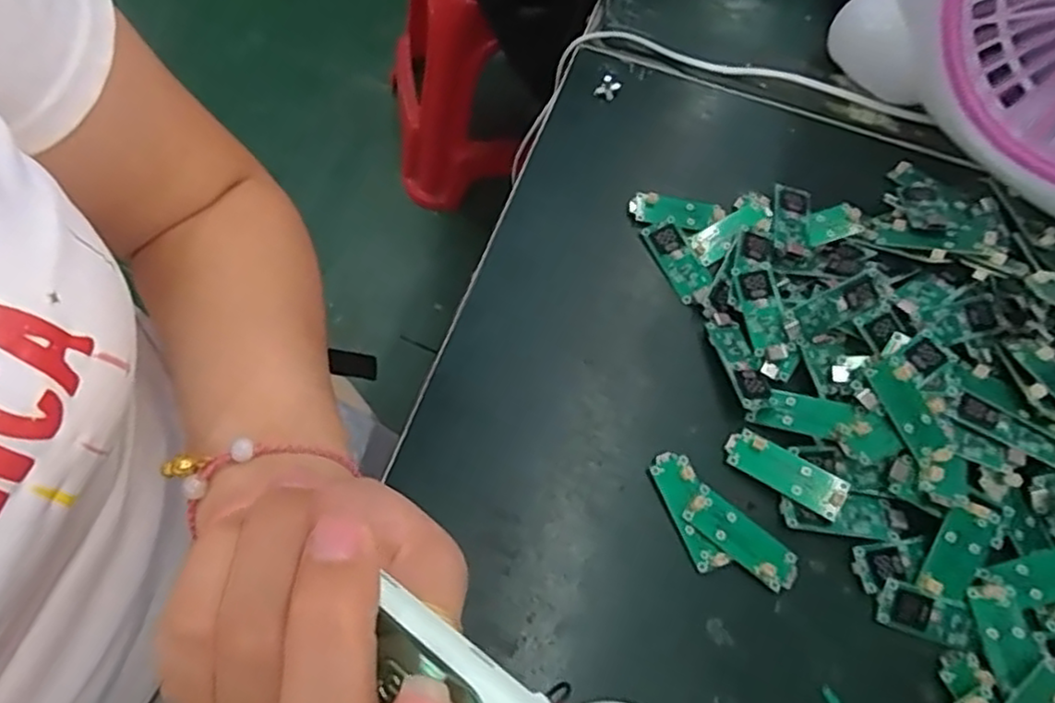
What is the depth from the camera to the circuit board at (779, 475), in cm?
30.5
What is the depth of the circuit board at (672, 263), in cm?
36.0
